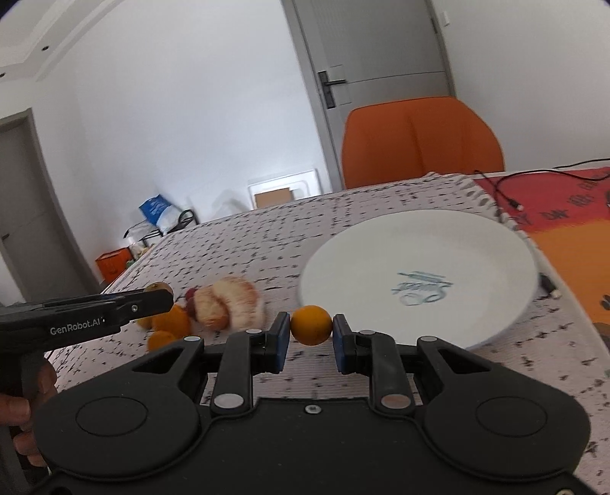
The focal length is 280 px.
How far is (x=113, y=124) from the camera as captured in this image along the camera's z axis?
165.5 centimetres

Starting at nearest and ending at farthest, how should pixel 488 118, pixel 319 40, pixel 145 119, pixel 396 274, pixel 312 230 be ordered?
pixel 396 274 < pixel 312 230 < pixel 488 118 < pixel 319 40 < pixel 145 119

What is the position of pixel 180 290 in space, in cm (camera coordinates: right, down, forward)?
(-18.1, 5.3, 35.5)

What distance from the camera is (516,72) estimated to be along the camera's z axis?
0.72 m

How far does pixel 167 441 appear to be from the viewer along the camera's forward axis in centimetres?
3.9

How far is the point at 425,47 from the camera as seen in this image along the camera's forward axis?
4.201ft

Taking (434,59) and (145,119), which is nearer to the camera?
(434,59)

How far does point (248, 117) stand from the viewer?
1.62 metres

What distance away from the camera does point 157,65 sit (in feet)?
4.73

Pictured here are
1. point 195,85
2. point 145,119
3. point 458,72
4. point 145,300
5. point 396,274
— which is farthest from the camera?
point 145,119

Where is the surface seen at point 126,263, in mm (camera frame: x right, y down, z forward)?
(-1621, 102, 2082)

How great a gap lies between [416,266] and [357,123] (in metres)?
0.58

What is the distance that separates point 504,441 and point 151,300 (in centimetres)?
19.7

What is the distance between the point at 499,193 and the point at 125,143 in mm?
2336

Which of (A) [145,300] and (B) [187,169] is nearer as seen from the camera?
(A) [145,300]

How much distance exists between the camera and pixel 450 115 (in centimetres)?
69.9

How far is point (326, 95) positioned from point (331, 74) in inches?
5.24

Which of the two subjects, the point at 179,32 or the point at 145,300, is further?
the point at 179,32

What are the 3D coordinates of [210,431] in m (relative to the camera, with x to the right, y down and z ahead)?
(-0.020, 0.036, 0.046)

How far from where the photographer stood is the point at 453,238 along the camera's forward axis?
0.28 meters

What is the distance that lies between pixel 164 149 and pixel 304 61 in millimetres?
1142

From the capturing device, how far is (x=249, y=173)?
181.4 cm

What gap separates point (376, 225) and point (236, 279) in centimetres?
16.6
